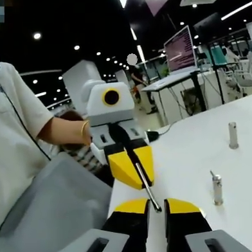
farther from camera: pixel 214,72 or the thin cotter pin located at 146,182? pixel 214,72
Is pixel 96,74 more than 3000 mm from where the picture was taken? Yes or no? Yes
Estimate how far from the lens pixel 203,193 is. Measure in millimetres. 197
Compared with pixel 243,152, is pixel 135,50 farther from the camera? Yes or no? Yes
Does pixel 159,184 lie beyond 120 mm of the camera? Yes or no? Yes
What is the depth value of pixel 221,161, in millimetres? 240
